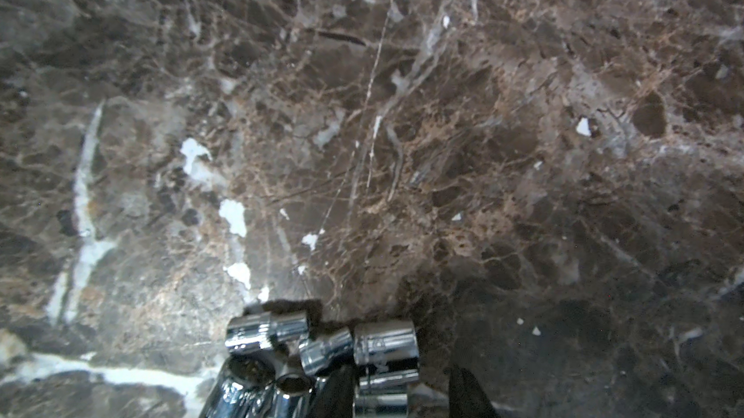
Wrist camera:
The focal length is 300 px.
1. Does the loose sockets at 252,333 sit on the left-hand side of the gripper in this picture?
Yes.
